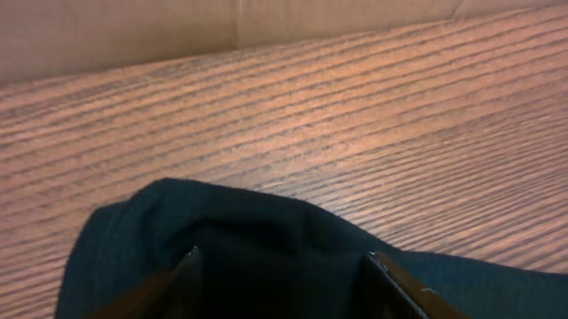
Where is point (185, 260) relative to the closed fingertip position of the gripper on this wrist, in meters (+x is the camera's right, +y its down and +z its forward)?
(-0.027, -0.006, -0.015)

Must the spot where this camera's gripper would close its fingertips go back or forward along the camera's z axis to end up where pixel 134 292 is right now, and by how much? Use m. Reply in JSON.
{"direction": "back", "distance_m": 0.033}

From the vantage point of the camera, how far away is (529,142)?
152 millimetres

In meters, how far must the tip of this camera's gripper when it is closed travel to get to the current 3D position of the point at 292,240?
0.021

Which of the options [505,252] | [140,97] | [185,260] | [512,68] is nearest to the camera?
[185,260]

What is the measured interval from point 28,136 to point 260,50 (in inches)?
4.80

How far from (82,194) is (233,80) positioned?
0.089 meters

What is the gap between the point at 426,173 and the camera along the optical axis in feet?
0.457

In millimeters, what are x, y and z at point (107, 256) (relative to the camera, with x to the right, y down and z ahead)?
(-67, 36, 107)

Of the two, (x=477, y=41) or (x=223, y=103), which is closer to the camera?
(x=223, y=103)

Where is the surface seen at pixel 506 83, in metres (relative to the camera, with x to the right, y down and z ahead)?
(0.132, -0.046, 0.170)

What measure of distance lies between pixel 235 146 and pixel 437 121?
0.107m

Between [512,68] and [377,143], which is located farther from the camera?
[512,68]

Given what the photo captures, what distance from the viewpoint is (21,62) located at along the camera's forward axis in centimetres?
13.6

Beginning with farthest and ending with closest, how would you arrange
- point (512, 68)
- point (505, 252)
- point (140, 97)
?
1. point (512, 68)
2. point (140, 97)
3. point (505, 252)

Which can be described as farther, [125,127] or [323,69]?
[323,69]

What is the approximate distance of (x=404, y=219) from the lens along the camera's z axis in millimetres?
128

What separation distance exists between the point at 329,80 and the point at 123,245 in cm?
12.6

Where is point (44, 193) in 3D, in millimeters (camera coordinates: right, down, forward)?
(-102, 14, 121)

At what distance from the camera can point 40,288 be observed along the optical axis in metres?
0.106

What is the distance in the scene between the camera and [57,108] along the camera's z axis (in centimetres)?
13.9

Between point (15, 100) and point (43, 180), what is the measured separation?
0.049 metres

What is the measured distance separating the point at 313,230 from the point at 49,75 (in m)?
0.152

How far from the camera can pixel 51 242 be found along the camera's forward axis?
0.113 meters

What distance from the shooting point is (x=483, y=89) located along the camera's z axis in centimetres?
16.6

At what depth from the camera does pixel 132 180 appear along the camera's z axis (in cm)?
12.7

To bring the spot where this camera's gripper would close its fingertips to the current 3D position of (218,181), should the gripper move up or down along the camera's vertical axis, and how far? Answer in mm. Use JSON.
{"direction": "up", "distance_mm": 24}
